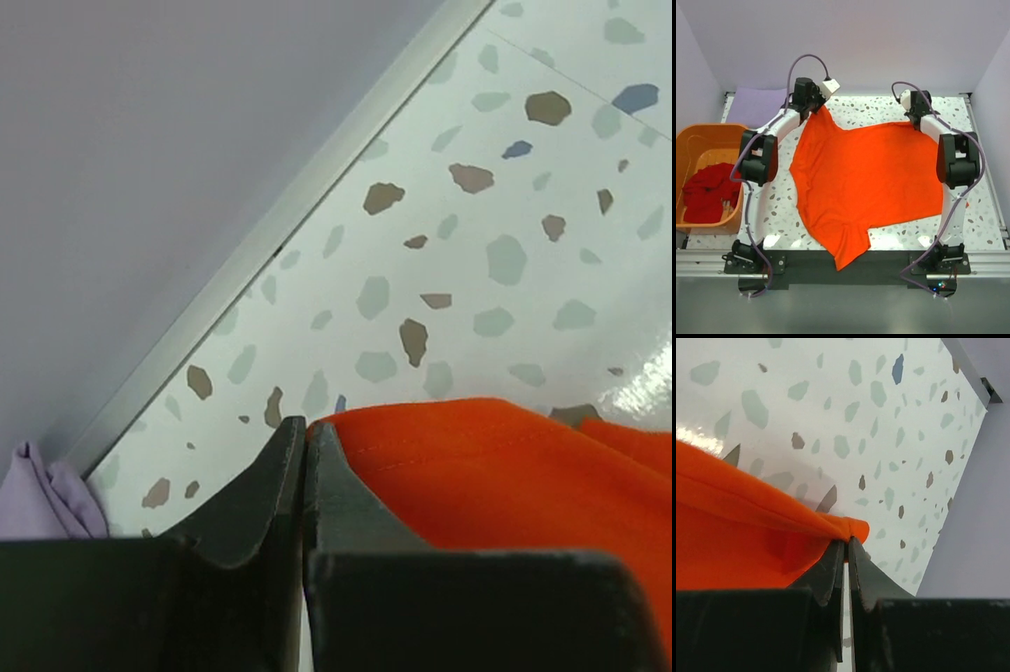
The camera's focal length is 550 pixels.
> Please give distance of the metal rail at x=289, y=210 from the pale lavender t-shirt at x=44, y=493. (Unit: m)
0.193
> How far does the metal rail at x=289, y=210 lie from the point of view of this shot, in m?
0.278
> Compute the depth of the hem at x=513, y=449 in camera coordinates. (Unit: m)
0.196
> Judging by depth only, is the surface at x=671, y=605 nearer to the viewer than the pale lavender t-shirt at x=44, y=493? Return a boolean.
true
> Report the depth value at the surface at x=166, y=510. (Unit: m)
0.274
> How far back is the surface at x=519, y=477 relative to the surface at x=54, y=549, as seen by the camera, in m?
0.159
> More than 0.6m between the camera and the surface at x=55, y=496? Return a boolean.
false
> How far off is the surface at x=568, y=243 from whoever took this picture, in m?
0.212
